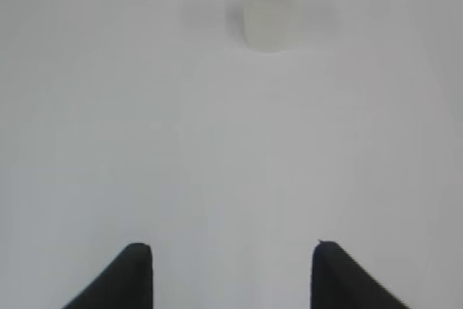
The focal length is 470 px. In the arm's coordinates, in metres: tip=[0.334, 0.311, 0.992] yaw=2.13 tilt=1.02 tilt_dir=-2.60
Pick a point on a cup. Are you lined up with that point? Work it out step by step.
Cup: pixel (273, 1)
Spot straight below the gripper: below the picture
Error right in the picture ≈ 0.049 m
Error up in the picture ≈ 0.362 m
Picture right, in the arm's axes = (cos(yaw), sin(yaw)) = (cos(2.13), sin(2.13)) = (-0.531, 0.848)
Picture up, in the arm's axes = (-sin(yaw), cos(yaw)) = (-0.848, -0.531)
Move = error right * picture right + error up * picture up = 0.049 * (-0.531, 0.848) + 0.362 * (-0.848, -0.531) = (-0.333, -0.151) m
New position = tip + move = (0.334, 0.311) + (-0.333, -0.151) = (0.001, 0.160) m
Length of the move = sqrt((-0.333)^2 + (-0.151)^2) = 0.366 m
Lined up (within 0.02 m)? 0.366 >= 0.02, so no
